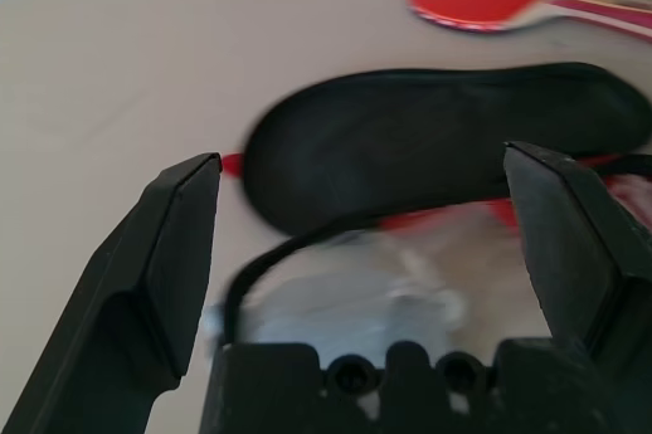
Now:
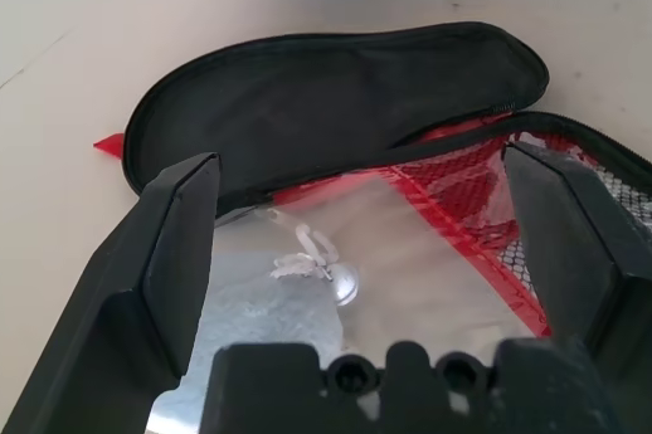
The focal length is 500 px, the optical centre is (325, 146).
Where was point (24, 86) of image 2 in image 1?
[148, 107]
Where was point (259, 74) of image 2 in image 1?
[364, 106]
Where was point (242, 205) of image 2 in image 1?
[351, 228]
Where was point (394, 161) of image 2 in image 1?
[501, 195]
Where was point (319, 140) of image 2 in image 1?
[424, 171]
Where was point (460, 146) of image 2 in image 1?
hidden
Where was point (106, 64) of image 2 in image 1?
[220, 91]
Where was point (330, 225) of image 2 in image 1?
[438, 253]
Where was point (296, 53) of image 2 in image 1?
[398, 87]
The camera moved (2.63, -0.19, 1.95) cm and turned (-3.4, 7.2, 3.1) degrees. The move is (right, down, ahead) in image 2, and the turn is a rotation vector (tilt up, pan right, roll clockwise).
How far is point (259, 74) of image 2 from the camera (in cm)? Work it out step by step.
In image 1: (364, 106)
Lens distortion: small
With the camera's turn undone = (364, 106) rotated by (3.4, -7.2, -3.1) degrees = (298, 76)
Shift in x = 298 - 259 = 39 px
Pixels from centre = 298 - 325 = -27 px
Depth = (focal length · move right - pixels from centre · move ahead) / shift = (500 · 2.63 - (-27) · 1.95) / 39 = (1315 - (-52.65)) / 39 = 1367.65 / 39 = 35.1 cm
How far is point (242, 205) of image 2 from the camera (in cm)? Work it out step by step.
In image 1: (351, 228)
Lens distortion: small
With the camera's turn undone = (351, 228) rotated by (3.4, -7.2, -3.1) degrees = (292, 198)
Shift in x = 292 - 242 = 50 px
Pixels from centre = 292 - 325 = -33 px
Depth = (focal length · move right - pixels from centre · move ahead) / shift = (500 · 2.63 - (-33) · 1.95) / 50 = (1315 - (-64.35)) / 50 = 1379.35 / 50 = 27.6 cm
